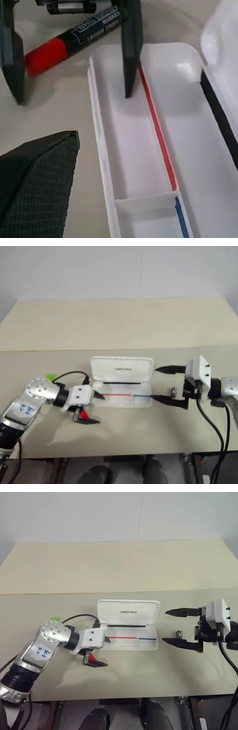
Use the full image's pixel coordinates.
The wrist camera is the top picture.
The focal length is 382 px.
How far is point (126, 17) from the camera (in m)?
0.285
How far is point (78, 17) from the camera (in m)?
0.341
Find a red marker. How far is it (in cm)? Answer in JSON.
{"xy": [73, 43], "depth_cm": 30.2}
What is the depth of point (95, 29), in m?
0.313
